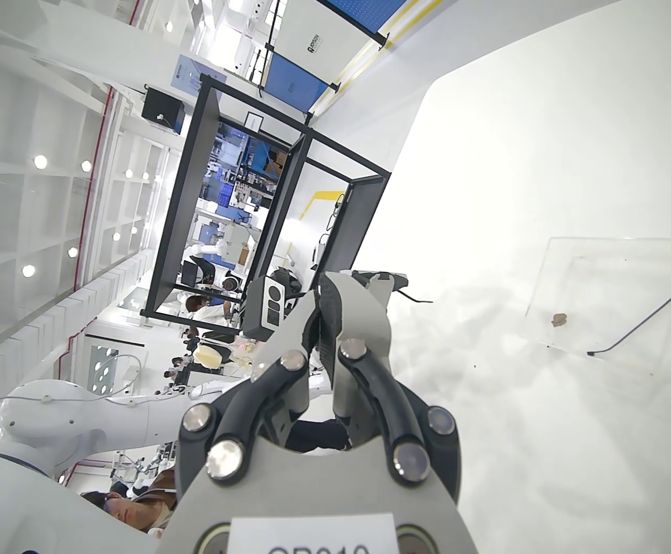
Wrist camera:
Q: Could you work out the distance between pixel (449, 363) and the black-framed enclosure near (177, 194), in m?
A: Roughly 0.87 m in a straight line.
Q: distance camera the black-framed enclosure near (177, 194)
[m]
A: 0.79 m or so.
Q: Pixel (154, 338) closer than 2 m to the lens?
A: no
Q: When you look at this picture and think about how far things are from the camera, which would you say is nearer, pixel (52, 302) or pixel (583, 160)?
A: It looks like pixel (583, 160) is nearer.
